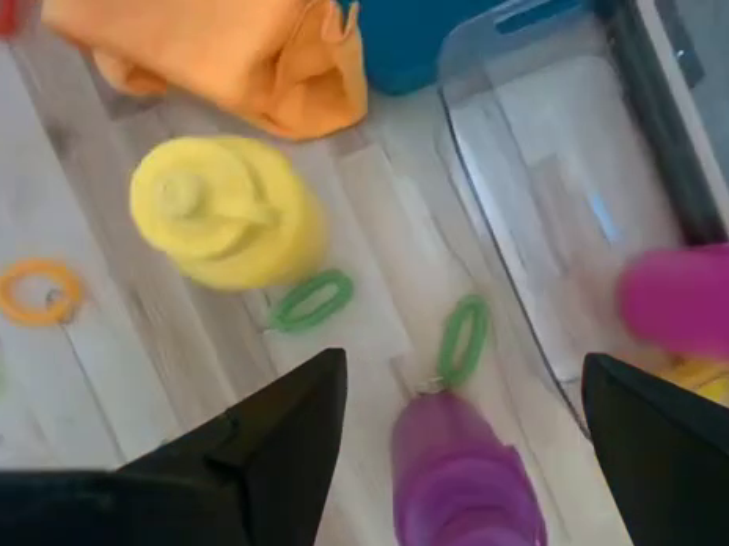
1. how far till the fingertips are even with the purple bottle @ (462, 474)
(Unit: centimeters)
10.3
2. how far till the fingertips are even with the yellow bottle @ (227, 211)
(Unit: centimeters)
8.8
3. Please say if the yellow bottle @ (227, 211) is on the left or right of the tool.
left
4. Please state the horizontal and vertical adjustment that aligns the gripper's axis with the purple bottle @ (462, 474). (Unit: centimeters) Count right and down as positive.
1.1, 11.7
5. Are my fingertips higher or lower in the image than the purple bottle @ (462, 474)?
higher
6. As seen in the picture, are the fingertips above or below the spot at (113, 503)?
above
